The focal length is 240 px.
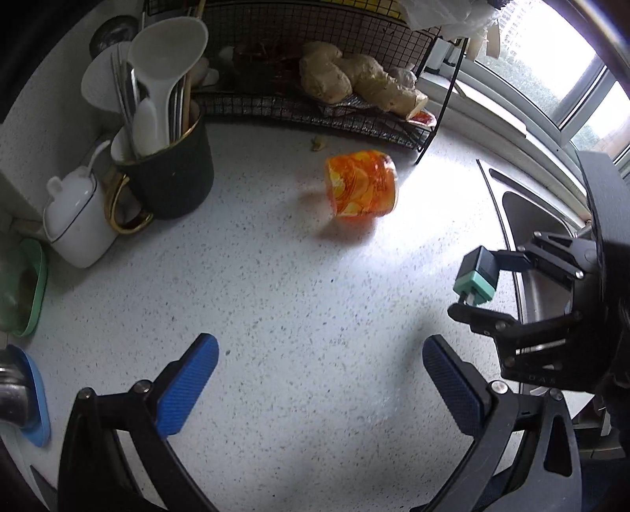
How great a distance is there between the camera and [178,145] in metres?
0.14

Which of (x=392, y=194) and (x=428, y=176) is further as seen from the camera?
(x=428, y=176)

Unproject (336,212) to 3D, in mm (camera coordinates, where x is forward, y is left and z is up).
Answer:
(213, -17, 46)

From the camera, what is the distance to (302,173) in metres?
0.26

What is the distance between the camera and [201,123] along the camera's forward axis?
0.504 feet

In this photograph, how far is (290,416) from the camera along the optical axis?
16.6 centimetres

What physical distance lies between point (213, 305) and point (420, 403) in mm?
208

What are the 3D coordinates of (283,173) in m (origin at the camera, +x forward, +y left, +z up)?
(0.253, 0.038, 0.101)

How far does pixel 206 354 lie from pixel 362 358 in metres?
0.14

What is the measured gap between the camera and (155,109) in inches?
4.47

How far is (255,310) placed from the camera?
0.20 m

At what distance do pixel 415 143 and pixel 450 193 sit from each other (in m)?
0.09

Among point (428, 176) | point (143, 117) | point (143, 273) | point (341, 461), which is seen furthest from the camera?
point (428, 176)

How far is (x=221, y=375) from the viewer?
16.9cm

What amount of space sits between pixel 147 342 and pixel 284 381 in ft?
0.41

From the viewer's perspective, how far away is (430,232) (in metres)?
0.26

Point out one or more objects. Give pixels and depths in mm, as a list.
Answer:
- counter (276,299): 201 mm

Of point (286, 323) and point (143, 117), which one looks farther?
point (286, 323)
